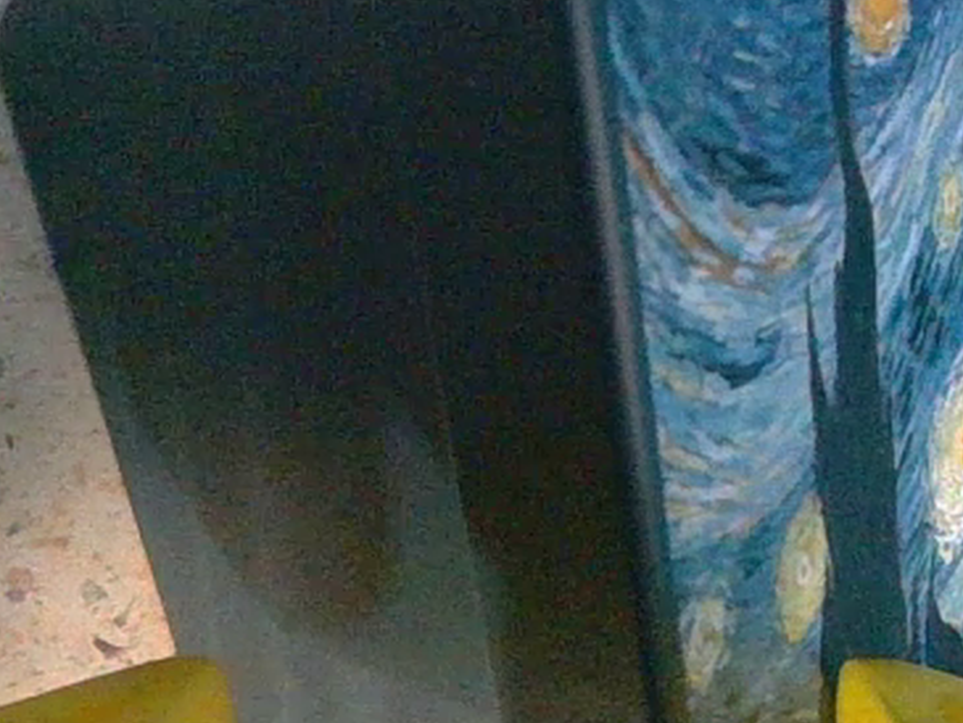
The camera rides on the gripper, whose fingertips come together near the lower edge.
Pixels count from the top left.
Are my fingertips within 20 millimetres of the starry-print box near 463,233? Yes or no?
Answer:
No
